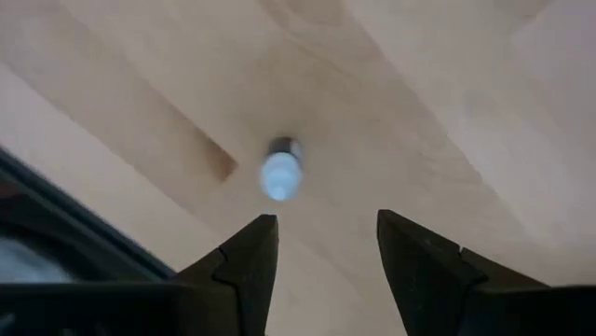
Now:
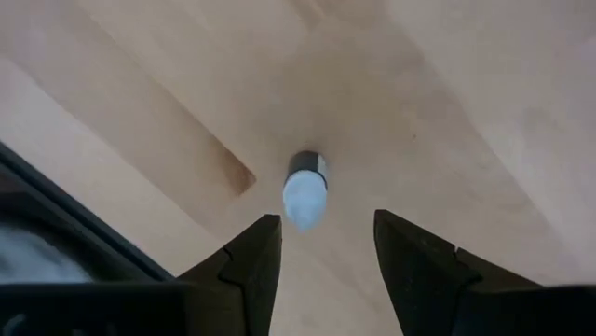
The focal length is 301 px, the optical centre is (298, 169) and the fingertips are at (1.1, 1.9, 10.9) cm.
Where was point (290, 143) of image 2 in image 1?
[267, 130]
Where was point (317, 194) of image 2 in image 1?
[293, 174]
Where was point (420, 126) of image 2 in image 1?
[382, 112]
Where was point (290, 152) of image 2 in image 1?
[267, 138]
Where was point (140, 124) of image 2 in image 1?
[128, 120]
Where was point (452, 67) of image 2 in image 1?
[405, 59]
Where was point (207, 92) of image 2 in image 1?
[190, 88]
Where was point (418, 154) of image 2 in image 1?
[382, 138]
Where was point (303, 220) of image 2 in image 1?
[279, 198]
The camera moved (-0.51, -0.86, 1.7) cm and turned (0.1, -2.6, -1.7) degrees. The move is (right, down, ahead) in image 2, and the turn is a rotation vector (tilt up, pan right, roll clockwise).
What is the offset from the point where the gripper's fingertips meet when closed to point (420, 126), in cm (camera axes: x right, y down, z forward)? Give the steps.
In image 1: (382, 112)
Lens distortion: small
Corrected for the turn = (382, 112) rotated by (-0.1, 2.6, 1.7) degrees = (399, 115)
Disparity in x = 399 − 420 = -21 px
Pixels from centre = 399 − 298 = 101 px
Depth = (focal length × move right − pixels from centre × move ahead) ÷ disparity = (301 × (-0.51) − 101 × 1.7) ÷ (-21) = (-153.51 − 171.7) ÷ (-21) = -325.21 ÷ (-21) = 15.5 cm
Right of the camera = (x − centre x) × depth ÷ focal length = (420 − 298) × 15.5 ÷ 301 = 6.3 cm
Down from the camera = (y − centre y) × depth ÷ focal length = (126 − 169) × 15.5 ÷ 301 = -2.2 cm
Offset = (right, down, depth) − fingertips = (6.3, -2.2, 15.5) − (1.1, 1.9, 10.9) = (5.2, -4.1, 4.6) cm
Would the fingertips close on that exact spot? no
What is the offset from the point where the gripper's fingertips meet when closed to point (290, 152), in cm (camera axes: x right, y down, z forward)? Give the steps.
In image 1: (267, 138)
Lens distortion: small, but the point shifts too little to triangulate reliably
Depth ≈ 16.2 cm
Right of the camera = (x − centre x) × depth ÷ focal length = (290 − 298) × 16.2 ÷ 301 = -0.4 cm
Down from the camera = (y − centre y) × depth ÷ focal length = (152 − 169) × 16.2 ÷ 301 = -0.9 cm
Offset = (right, down, depth) − fingertips = (-0.4, -0.9, 16.2) − (1.1, 1.9, 10.9) = (-1.5, -2.8, 5.3) cm
Would the fingertips close on that exact spot? no
